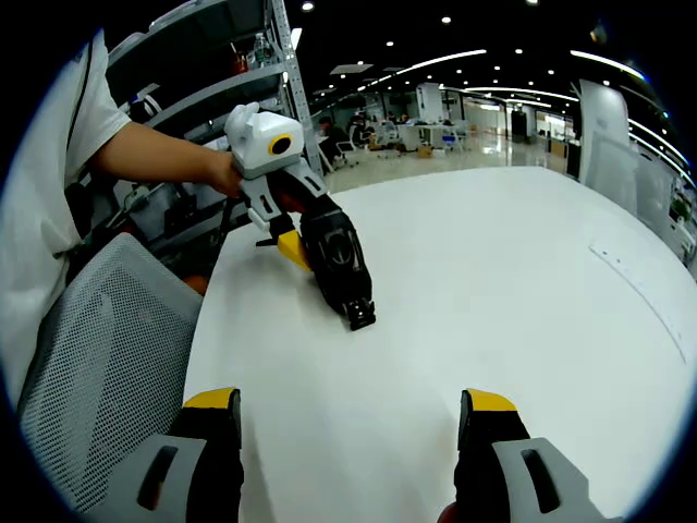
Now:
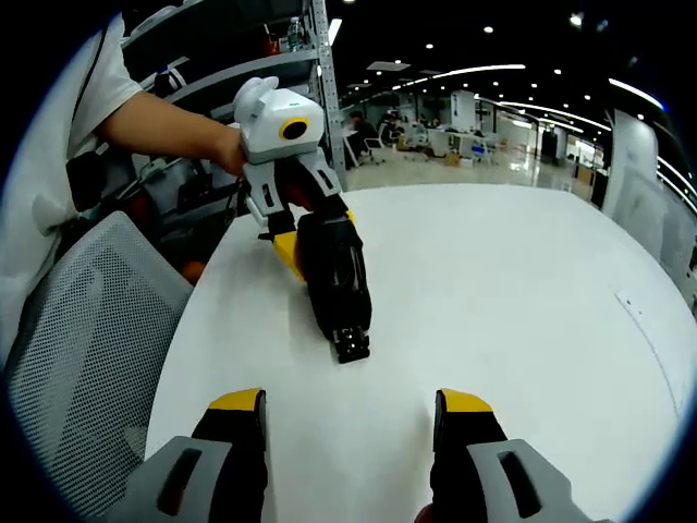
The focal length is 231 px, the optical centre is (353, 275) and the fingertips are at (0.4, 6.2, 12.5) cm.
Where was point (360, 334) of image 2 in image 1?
[365, 304]
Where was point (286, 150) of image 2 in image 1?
[276, 164]
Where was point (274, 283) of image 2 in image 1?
[279, 281]
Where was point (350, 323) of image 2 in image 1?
[355, 296]
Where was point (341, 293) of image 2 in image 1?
[344, 272]
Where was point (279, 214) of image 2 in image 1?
[278, 218]
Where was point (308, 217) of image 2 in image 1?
[306, 214]
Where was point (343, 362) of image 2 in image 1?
[355, 329]
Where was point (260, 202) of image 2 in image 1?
[261, 210]
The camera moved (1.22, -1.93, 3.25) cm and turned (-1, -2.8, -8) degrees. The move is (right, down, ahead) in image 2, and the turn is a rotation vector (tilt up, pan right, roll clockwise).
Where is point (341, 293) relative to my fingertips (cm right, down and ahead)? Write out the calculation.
Match in image 1: (344, 272)
Lens distortion: small
Without the rotation = (344, 272) rotated by (1, 2.8, 8) degrees = (356, 268)
Disparity in y = 268 - 293 = -25 px
Pixels from centre = 268 - 275 = -7 px
Depth = (focal length * move down - pixels from centre * move ahead) / disparity = (231 * (-1.93) - (-7) * 3.25) / (-25) = (-445.83 - (-22.75)) / (-25) = -423.08 / (-25) = 16.9 cm
Right of the camera = (x - centre x) * depth / focal length = (341 - 353) * 16.9 / 231 = -0.9 cm
Down from the camera = (y - centre y) * depth / focal length = (293 - 275) * 16.9 / 231 = 1.3 cm
Offset = (right, down, depth) - fingertips = (-0.9, 1.3, 16.9) - (0.4, 6.2, 12.5) = (-1.3, -4.9, 4.4) cm
Would the fingertips close on that exact spot? no
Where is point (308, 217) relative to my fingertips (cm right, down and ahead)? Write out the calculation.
Match in image 1: (306, 214)
Lens distortion: small
Without the rotation = (306, 214) rotated by (1, 2.8, 8) degrees = (327, 205)
Disparity in x = 327 - 308 = 19 px
Pixels from centre = 327 - 353 = -26 px
Depth = (focal length * move right - pixels from centre * move ahead) / disparity = (231 * 1.22 - (-26) * 3.25) / 19 = (281.82 - (-84.5)) / 19 = 366.32 / 19 = 19.3 cm
Right of the camera ~ -3.8 cm
Down from the camera ~ -5.0 cm
Offset = (right, down, depth) - fingertips = (-3.8, -5.0, 19.3) - (0.4, 6.2, 12.5) = (-4.2, -11.2, 6.8) cm
Would the fingertips close on that exact spot? no
